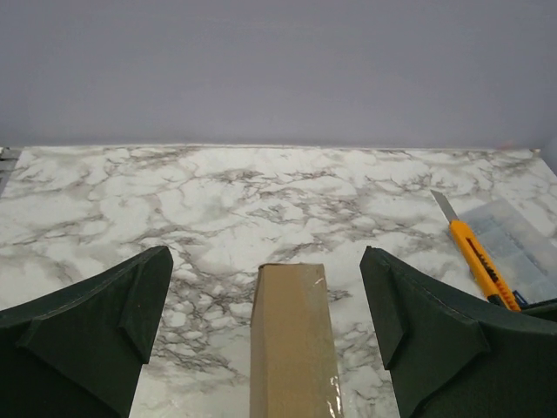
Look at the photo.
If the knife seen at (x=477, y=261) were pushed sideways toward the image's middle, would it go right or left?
Left.
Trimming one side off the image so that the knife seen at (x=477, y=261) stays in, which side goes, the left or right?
Left.
